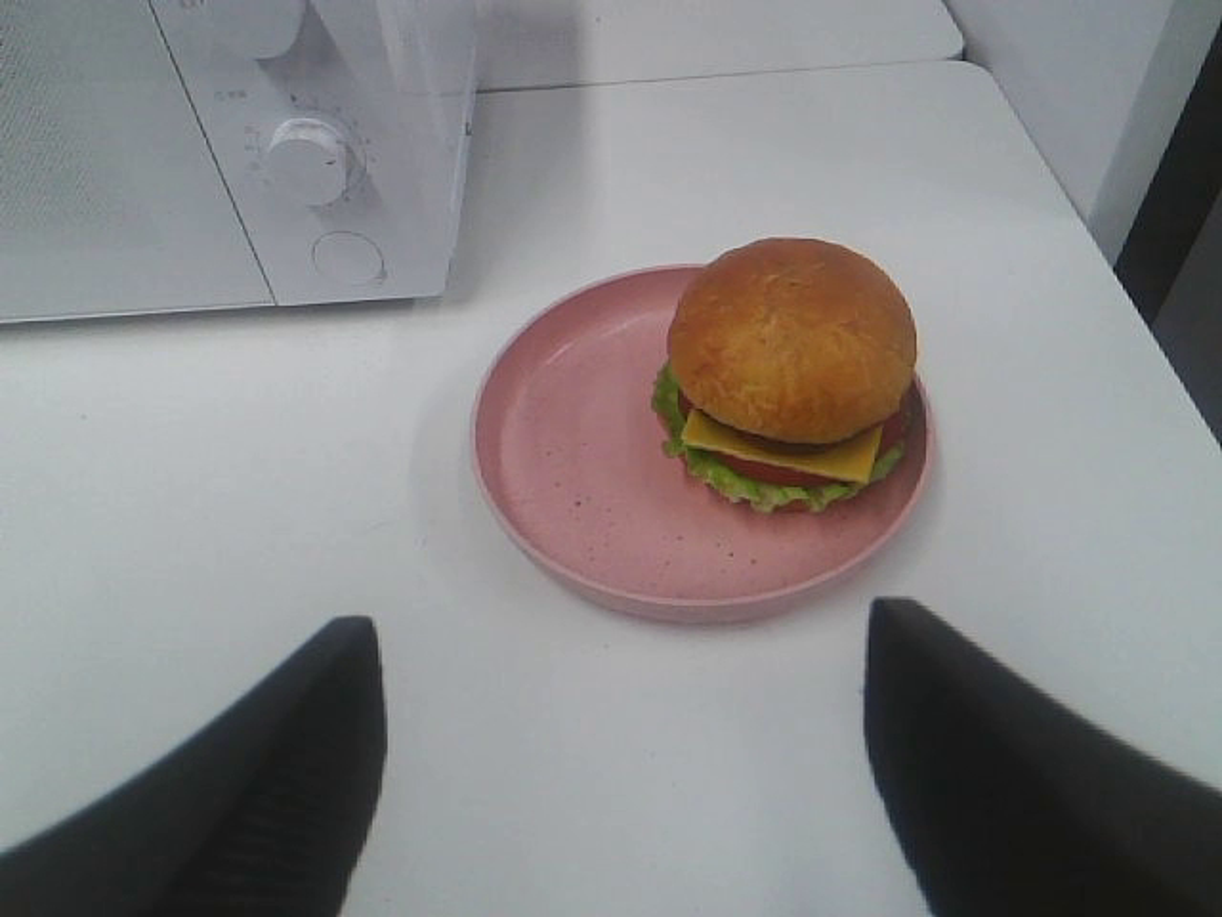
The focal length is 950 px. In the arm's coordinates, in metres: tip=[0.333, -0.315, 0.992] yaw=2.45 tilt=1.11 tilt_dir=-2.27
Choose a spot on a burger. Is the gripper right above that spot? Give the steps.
Burger: pixel (787, 369)
Where the gripper would land: below the picture
Offset right in the picture ≈ 0.072 m
Offset up in the picture ≈ 0.221 m
Picture right, in the arm's axes = (cos(yaw), sin(yaw)) = (cos(2.45), sin(2.45)) = (-0.770, 0.638)
Picture up, in the arm's axes = (-sin(yaw), cos(yaw)) = (-0.638, -0.770)
Move = offset right × picture right + offset up × picture up = 0.072 × (-0.770, 0.638) + 0.221 × (-0.638, -0.770) = (-0.196, -0.124) m
Target = tip + move = (0.333, -0.315) + (-0.196, -0.124) = (0.137, -0.439) m
Length of the move = √((-0.196)² + (-0.124)²) = 0.232 m
Lined up (within 0.02 m)? 0.232 ≥ 0.02, so no
